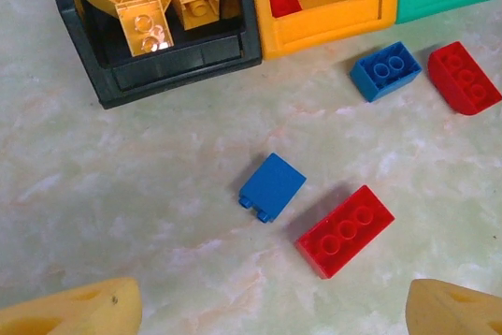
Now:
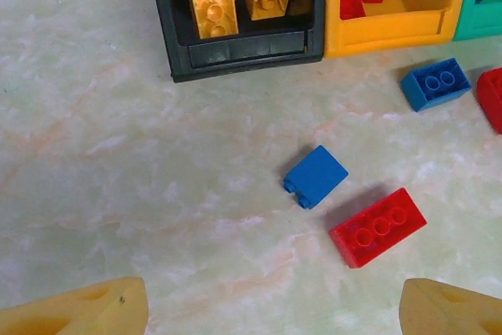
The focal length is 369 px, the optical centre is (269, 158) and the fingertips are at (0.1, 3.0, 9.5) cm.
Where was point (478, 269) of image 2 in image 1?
[455, 256]
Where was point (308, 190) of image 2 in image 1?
[265, 203]
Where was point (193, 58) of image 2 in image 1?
[121, 80]
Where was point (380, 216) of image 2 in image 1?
[344, 219]
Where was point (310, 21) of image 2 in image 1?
[242, 24]
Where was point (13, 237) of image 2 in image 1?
out of view
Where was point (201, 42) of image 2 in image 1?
[126, 62]
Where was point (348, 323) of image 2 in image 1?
out of view
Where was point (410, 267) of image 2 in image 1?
[386, 266]
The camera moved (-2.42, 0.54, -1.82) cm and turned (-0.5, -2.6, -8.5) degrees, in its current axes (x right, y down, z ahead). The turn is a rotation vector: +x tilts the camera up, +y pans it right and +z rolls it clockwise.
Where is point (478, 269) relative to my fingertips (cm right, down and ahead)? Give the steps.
In image 1: (455, 256)
Lens distortion: small
Without the rotation = (455, 256) rotated by (0.5, 2.6, 8.5) degrees = (459, 283)
Disparity in x = 459 - 478 = -19 px
Pixels from centre = 459 - 269 = 190 px
Depth = (focal length * move right - pixels from centre * move ahead) / disparity = (369 * (-2.42) - 190 * (-1.82)) / (-19) = (-892.98 - (-345.8)) / (-19) = -547.18 / (-19) = 28.8 cm
Right of the camera ~ 16.5 cm
Down from the camera ~ 8.7 cm
From the fingertips = (right, down, depth) - fingertips = (16.5, 8.7, 28.8) - (0.1, 3.0, 9.5) = (16.4, 5.7, 19.3) cm
Is that point where the fingertips would close? no
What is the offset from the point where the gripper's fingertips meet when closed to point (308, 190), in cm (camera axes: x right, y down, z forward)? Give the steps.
In image 1: (265, 203)
Lens distortion: small
Without the rotation = (265, 203) rotated by (0.5, 2.6, 8.5) degrees = (275, 200)
Disparity in x = 275 - 308 = -33 px
Pixels from centre = 275 - 269 = 6 px
Depth = (focal length * move right - pixels from centre * move ahead) / disparity = (369 * (-2.42) - 6 * (-1.82)) / (-33) = (-892.98 - (-10.92)) / (-33) = -882.06 / (-33) = 26.7 cm
Right of the camera = (x - centre x) * depth / focal length = (308 - 269) * 26.7 / 369 = 2.8 cm
Down from the camera = (y - centre y) * depth / focal length = (190 - 158) * 26.7 / 369 = 2.3 cm
From the fingertips = (right, down, depth) - fingertips = (2.8, 2.3, 26.7) - (0.1, 3.0, 9.5) = (2.7, -0.7, 17.2) cm
Is that point where the fingertips would close? no
